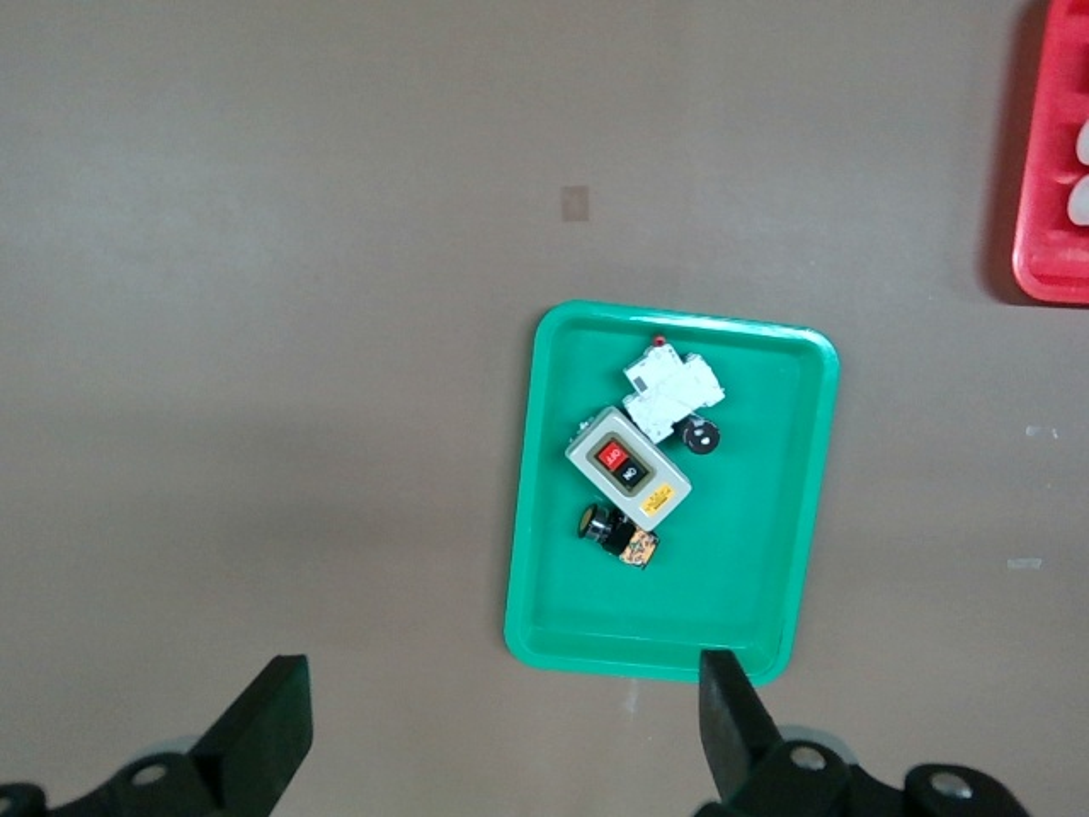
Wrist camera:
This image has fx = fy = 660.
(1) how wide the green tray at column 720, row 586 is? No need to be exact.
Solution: 263 mm
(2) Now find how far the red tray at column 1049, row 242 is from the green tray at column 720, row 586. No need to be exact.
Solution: 422 mm
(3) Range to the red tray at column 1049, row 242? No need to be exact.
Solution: 576 mm
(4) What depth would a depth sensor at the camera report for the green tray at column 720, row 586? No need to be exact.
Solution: 617 mm
